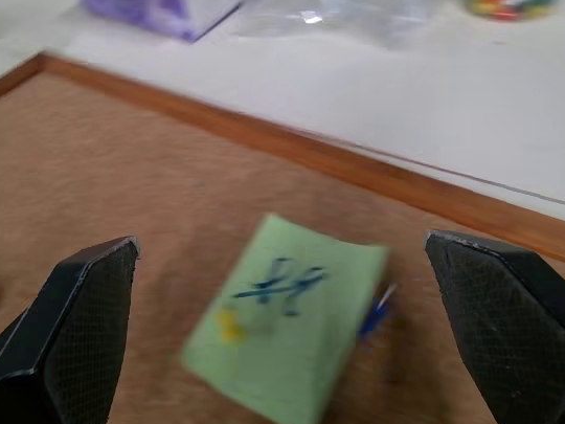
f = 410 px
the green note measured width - 2.0 inches.
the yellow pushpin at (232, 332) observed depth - 5.8 inches.
